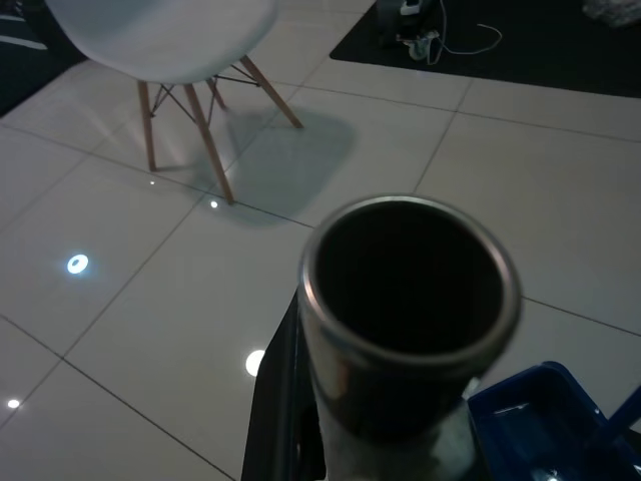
Operator: Can you tell how far the spot at pixel <463, 416> is from the camera (millimeters)? Leave out the unit.
Robot: 75
Operator: What depth does the camera see the spot at pixel <247, 191> at (millimeters)? Leave out the unit.
Robot: 906
Operator: Where along the depth axis is the spot at pixel <266, 221>, counting from the camera (millimeters)? Leave out the unit.
Robot: 854
Operator: Distance, the spot at pixel <266, 221> to the spot at pixel <247, 191> (millimeters)? Leave out the unit.
Robot: 101
Operator: At what distance from the camera does the spot at pixel <427, 27> appear (millimeters)? Leave out the unit.
Robot: 1095
Operator: What's the range from the camera to the spot at pixel <368, 404> (millimeters)? Leave out the unit.
Robot: 64
Operator: Give me the range from the camera to the spot at pixel <443, 48>. (in millimeters) Leave out the unit.
Robot: 1125
